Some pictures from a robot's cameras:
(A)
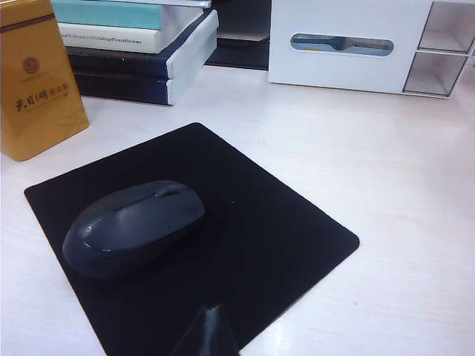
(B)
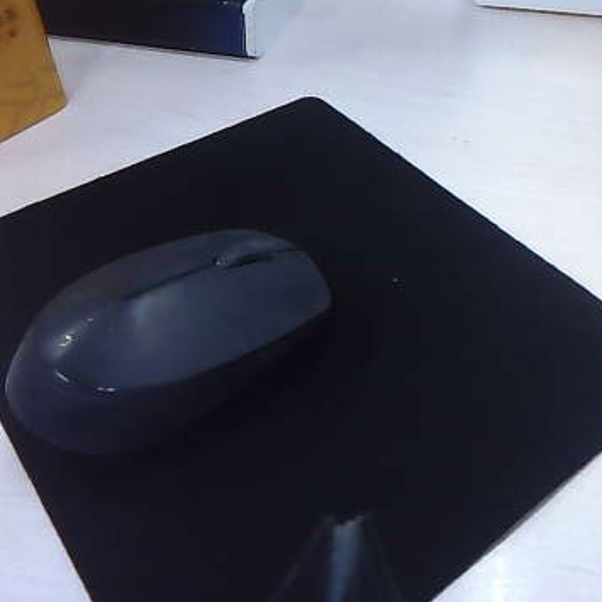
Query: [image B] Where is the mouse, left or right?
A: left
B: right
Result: A
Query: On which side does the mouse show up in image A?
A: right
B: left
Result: B
